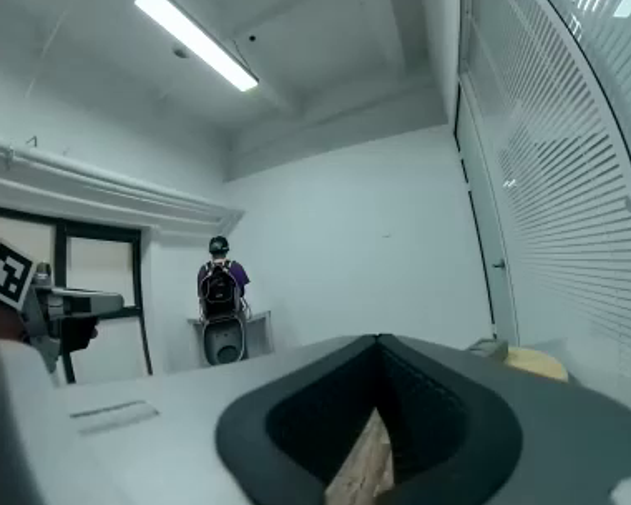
range offset the point at column 258, row 344 behind the point at column 163, row 68 = 1.1 meters.
depth reading for the point at column 276, row 180 = 3.0 meters.
distance camera to the point at column 494, row 301 = 1.8 meters.
